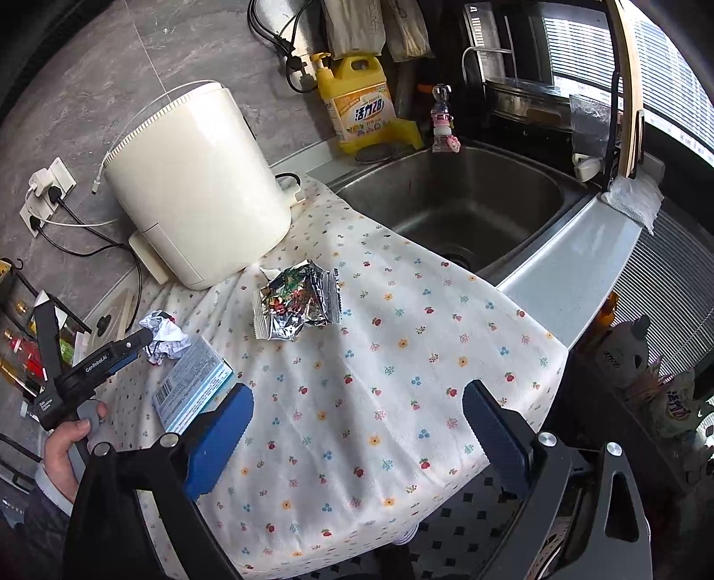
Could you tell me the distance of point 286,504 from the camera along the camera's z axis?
6.44 inches

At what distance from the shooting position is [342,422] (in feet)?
0.632

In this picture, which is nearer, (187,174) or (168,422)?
(168,422)

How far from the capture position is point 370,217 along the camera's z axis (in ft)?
1.670

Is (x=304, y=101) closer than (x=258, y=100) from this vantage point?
No

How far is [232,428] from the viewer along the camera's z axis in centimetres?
9.1

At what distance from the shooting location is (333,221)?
346 mm

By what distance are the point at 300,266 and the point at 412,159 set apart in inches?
14.34

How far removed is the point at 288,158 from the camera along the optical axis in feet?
1.687

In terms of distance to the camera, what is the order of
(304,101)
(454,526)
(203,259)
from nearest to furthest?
(203,259), (304,101), (454,526)

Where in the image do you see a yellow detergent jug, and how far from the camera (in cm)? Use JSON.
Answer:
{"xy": [357, 103], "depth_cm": 43.4}

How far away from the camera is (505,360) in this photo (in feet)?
0.607

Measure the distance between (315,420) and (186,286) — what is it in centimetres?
30.0

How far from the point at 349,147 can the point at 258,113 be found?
20.7 cm

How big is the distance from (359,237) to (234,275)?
185mm

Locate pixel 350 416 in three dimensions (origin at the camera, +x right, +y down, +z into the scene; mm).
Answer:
(-5, 82, 191)

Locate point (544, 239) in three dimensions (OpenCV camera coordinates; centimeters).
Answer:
(20.7, -7.3, 24.5)

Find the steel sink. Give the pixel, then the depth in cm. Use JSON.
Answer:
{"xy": [464, 210], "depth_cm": 51.7}

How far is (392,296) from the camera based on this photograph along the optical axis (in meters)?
0.246
